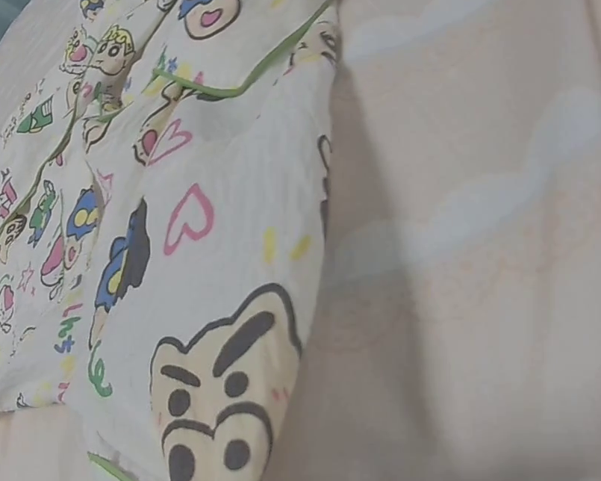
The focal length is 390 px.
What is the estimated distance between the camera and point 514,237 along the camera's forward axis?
0.094 metres

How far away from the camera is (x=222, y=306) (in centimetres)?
8.5

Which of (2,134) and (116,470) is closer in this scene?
(116,470)

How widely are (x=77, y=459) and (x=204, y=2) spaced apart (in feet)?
0.727

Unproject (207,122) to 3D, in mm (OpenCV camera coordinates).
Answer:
(-33, -44, 138)

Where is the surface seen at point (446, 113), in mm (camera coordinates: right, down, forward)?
(45, -38, 116)

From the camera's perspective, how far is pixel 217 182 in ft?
0.366

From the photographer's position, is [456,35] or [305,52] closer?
[456,35]

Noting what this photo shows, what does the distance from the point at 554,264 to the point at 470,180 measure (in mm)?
31

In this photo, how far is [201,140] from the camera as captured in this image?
0.424 feet

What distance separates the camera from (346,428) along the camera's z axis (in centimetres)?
9.6

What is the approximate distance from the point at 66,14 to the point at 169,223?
0.616 meters

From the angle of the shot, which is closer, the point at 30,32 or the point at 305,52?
the point at 305,52

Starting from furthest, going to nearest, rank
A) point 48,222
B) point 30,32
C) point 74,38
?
1. point 30,32
2. point 74,38
3. point 48,222

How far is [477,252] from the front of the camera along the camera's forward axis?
97 mm

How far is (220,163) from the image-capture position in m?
0.116

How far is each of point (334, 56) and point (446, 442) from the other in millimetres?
132

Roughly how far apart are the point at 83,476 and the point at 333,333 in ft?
0.448

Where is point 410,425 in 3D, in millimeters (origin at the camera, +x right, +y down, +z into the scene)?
(29, 44, 90)

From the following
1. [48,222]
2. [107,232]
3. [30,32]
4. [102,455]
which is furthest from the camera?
[30,32]

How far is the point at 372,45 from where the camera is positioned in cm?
14.3

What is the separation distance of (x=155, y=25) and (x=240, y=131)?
17.8 cm

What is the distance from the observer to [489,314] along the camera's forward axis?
9.1cm
